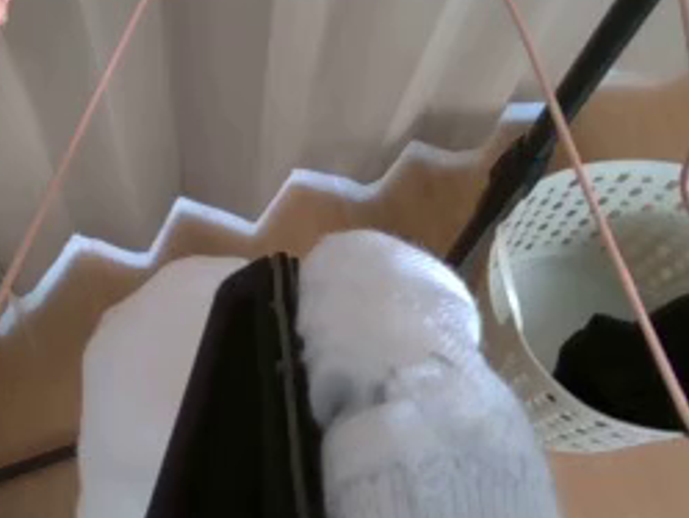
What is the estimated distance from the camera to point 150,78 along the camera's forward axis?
111.0 cm

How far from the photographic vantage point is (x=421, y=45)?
4.087ft

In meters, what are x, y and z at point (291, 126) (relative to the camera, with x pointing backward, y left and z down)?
(-1.344, 0.082, -0.194)

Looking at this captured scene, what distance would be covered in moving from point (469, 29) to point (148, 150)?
0.482 metres

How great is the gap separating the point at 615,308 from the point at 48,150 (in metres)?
0.943

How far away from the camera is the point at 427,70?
1.366 m

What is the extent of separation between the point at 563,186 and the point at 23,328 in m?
0.840

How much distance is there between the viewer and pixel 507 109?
165.1cm

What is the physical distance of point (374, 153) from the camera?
1.493 meters

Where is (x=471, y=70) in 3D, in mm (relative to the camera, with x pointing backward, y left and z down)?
(-1416, -185, -282)

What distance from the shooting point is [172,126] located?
1.266 m

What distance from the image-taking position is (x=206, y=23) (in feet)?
3.478

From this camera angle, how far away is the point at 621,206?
1.393m

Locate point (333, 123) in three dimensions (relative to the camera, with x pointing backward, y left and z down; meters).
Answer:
(-1.418, 0.022, -0.208)

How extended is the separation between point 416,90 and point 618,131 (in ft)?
1.658

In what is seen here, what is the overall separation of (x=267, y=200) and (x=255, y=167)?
149 mm

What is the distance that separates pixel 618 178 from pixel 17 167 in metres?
0.820

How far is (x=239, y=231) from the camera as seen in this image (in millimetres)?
1512
